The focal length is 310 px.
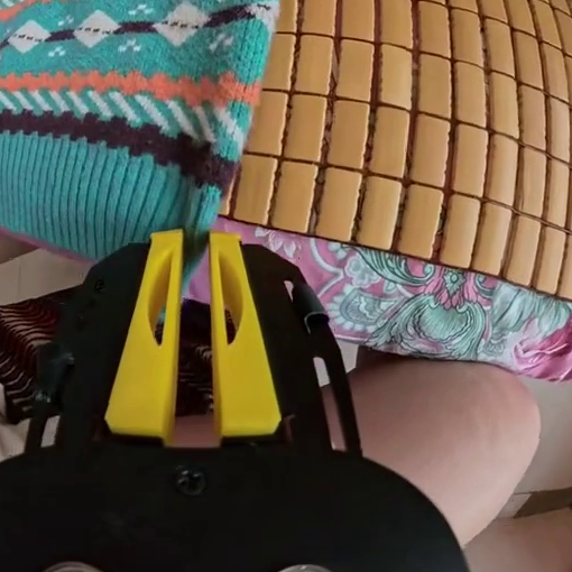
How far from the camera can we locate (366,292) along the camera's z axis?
0.664 feet

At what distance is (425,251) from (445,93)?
9.5cm

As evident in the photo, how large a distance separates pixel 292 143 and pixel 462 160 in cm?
10.5

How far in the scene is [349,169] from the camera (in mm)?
178

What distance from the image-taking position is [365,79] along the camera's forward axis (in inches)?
6.45

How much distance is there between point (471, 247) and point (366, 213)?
0.07 meters

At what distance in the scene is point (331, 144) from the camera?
0.571 feet

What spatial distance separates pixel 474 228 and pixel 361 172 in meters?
0.08

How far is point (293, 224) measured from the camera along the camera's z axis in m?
0.19

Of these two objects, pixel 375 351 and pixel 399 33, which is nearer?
pixel 399 33

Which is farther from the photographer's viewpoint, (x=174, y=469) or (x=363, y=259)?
(x=363, y=259)

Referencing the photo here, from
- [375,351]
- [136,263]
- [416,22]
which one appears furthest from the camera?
[375,351]

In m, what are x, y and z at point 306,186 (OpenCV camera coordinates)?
(0.014, -0.057, 0.180)

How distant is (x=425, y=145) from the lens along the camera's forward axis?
0.17m

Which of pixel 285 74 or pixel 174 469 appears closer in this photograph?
pixel 174 469

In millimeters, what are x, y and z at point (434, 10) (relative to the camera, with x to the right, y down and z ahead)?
(113, -166, 149)

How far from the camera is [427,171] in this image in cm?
17.3

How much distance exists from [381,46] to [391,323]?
0.573 ft

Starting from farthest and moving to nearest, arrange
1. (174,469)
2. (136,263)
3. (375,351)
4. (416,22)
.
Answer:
(375,351) → (416,22) → (136,263) → (174,469)

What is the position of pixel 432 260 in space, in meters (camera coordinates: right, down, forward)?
(0.089, -0.012, 0.185)

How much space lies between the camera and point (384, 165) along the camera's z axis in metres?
0.17

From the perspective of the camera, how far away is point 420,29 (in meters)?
0.15

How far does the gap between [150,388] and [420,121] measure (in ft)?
0.63
